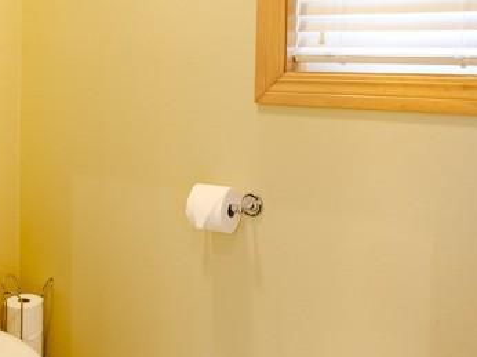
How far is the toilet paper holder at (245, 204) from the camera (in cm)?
170.4
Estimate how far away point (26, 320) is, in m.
2.074
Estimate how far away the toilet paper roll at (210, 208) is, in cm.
166.5
